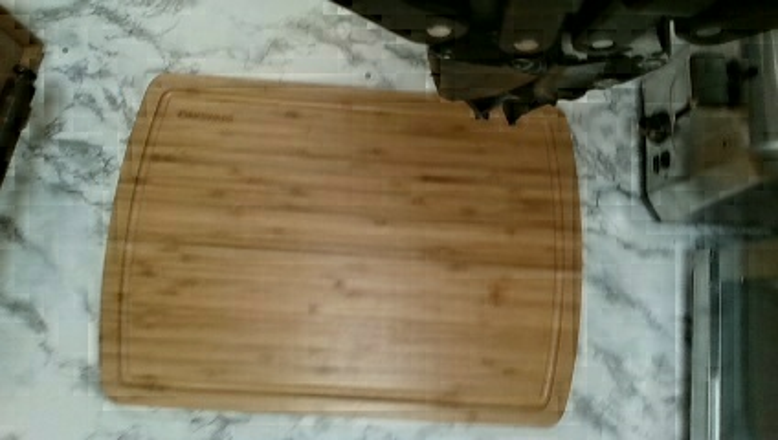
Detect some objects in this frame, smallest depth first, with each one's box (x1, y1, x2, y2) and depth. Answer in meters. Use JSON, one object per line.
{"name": "stainless steel stove", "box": [690, 238, 778, 440], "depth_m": 0.486}
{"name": "wooden cutting board", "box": [101, 75, 582, 424], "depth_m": 0.503}

